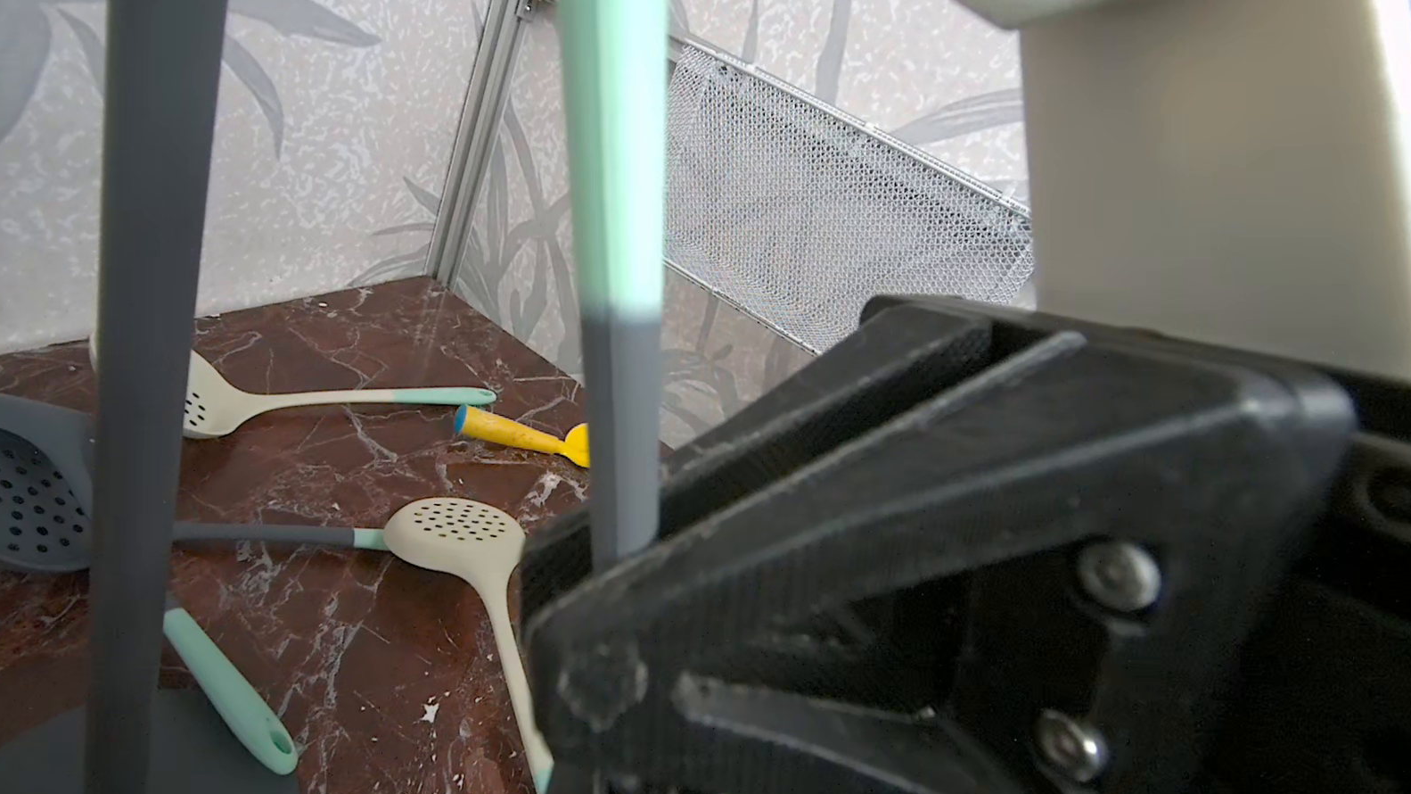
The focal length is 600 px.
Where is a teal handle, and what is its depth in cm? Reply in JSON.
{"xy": [442, 394], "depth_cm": 58.6}
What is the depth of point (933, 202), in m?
0.572
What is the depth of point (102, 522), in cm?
16.9
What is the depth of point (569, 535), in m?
0.076
